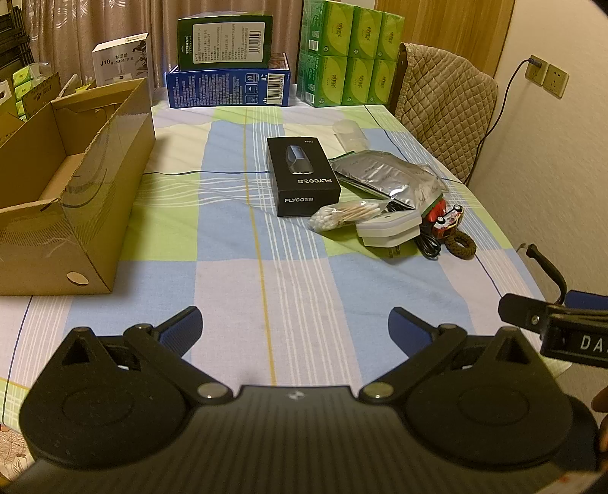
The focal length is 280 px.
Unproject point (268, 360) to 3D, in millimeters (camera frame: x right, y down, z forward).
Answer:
(-23, 104, 229)

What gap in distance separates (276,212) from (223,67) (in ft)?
1.29

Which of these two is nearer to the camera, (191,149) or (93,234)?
(93,234)

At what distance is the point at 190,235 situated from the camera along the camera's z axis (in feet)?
1.05

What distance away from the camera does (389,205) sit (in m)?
0.35

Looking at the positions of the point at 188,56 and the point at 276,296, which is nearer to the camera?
the point at 276,296

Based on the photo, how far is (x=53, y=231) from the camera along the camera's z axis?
0.17 m

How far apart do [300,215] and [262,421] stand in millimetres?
319

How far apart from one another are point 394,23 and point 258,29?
341 mm

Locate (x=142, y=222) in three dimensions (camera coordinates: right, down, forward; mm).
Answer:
(-197, -22, 326)

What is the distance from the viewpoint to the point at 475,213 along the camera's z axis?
1.360 ft

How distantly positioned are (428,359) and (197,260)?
0.27 metres

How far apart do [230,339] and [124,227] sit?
195 millimetres

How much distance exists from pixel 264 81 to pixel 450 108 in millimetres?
609

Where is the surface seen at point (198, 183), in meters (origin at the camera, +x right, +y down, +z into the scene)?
(-0.140, -0.082, 0.388)

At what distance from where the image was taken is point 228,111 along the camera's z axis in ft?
1.84

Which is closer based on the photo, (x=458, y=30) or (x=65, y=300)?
(x=65, y=300)

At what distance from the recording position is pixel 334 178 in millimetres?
355

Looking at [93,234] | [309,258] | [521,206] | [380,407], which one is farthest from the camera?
[521,206]

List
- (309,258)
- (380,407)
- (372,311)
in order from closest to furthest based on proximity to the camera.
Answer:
(380,407)
(372,311)
(309,258)

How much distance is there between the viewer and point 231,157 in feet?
1.44

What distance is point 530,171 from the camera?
644mm

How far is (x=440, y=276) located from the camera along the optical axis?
0.31 m
